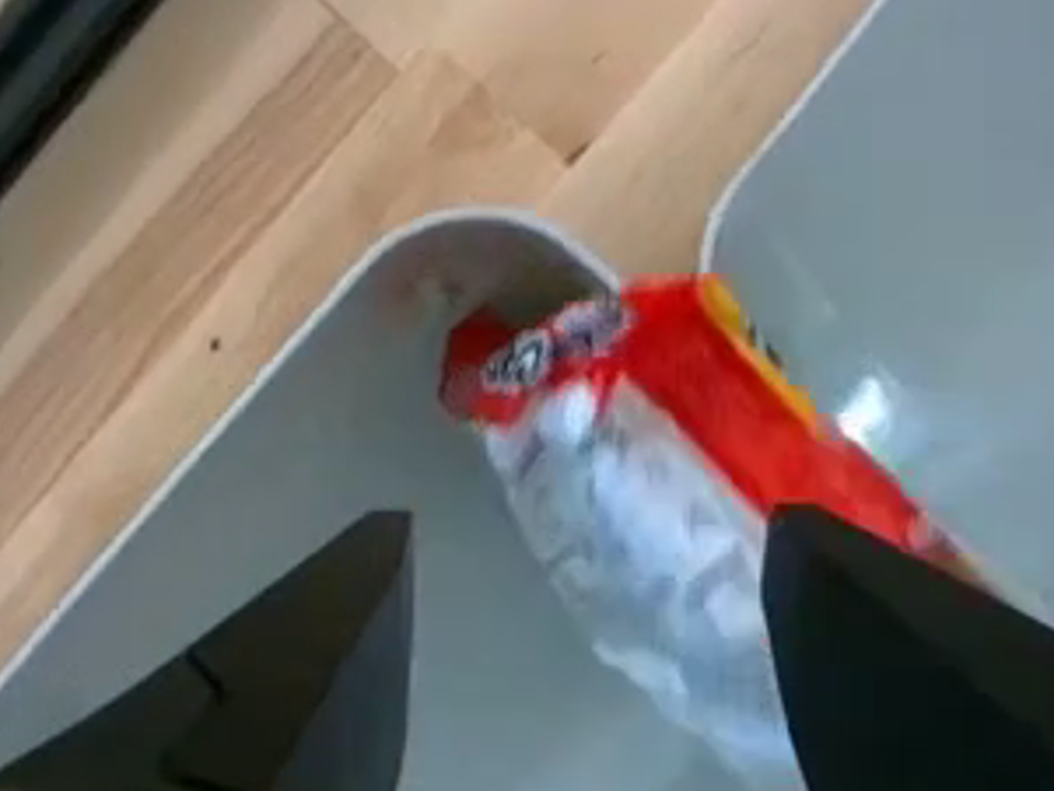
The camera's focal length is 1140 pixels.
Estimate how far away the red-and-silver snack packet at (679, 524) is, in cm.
14.5
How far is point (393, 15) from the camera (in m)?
0.258
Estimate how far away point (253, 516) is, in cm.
26.4
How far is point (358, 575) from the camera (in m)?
0.089
